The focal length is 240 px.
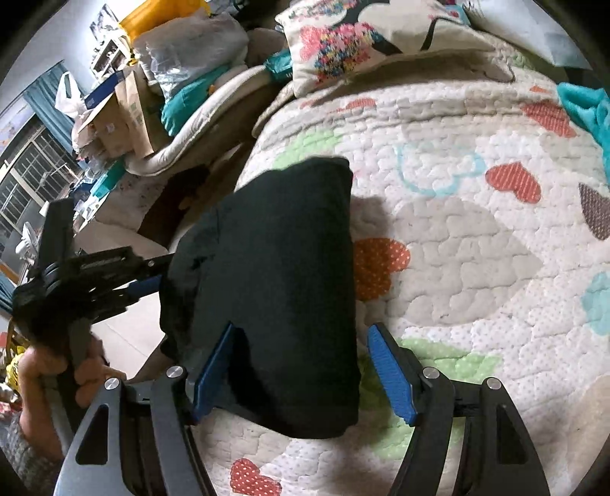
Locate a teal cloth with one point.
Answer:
(587, 111)

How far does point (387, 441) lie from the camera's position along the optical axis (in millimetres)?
102

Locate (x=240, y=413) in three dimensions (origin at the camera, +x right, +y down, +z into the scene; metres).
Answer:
(-0.035, 0.085, 0.109)

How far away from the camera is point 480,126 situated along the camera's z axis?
0.600 ft

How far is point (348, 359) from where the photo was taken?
10.6 centimetres

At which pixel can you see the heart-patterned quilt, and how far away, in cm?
(458,237), 15.2 cm

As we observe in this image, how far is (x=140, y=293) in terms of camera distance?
195 millimetres

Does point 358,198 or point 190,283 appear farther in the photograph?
point 358,198

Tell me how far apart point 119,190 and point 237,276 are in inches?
43.40

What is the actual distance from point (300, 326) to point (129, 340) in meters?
1.15

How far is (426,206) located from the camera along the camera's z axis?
17.7 centimetres

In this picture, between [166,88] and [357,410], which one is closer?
[357,410]

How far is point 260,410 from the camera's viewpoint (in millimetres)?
102

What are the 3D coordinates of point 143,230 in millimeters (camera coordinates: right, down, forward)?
(-776, -157, 948)

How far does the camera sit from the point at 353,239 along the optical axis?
0.626 ft

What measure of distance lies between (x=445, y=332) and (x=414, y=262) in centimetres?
5.6

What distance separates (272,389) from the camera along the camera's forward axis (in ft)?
0.33

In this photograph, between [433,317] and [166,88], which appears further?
[166,88]

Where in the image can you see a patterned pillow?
(343,42)

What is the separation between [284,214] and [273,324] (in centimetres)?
6.5
